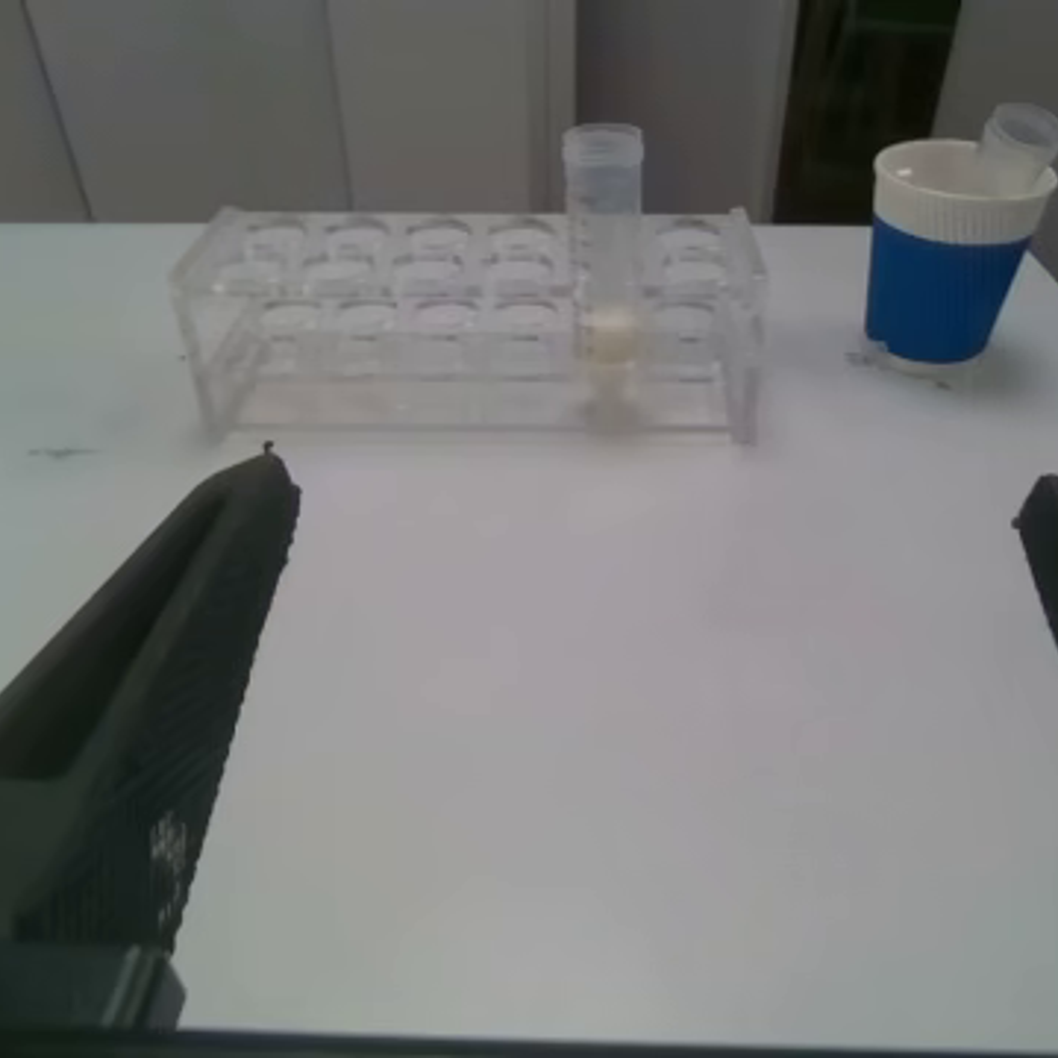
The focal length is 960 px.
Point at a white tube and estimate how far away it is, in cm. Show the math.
Location: (606, 271)
Opposite edges: (602, 124), (602, 430)
Size in pixels = 430 - 124 = 306 px
Actual size ≈ 12.3 cm
Depth = focal length × actual size / size in pixels = 960 × 12.3 / 306 = 38.6 cm
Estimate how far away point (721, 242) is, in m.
0.411
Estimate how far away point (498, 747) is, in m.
0.289
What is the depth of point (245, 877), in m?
0.257
